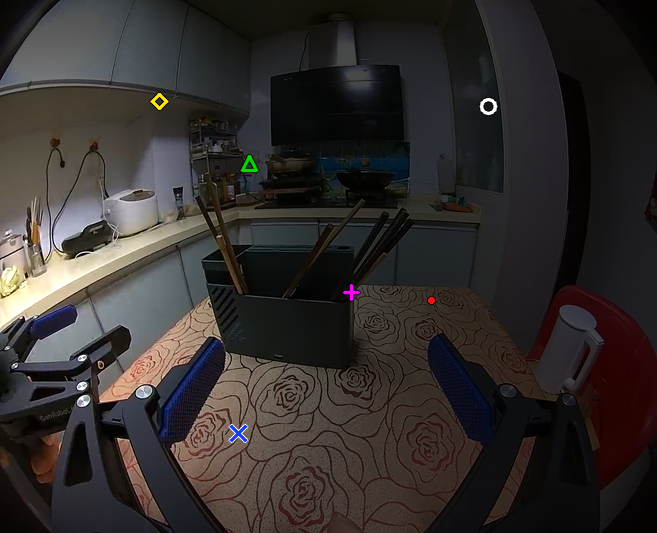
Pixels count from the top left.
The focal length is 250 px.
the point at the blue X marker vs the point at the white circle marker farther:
point at the white circle marker
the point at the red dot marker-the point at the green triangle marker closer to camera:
point at the red dot marker
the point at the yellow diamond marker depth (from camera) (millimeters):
847
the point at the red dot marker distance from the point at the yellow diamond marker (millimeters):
1444
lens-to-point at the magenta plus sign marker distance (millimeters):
303
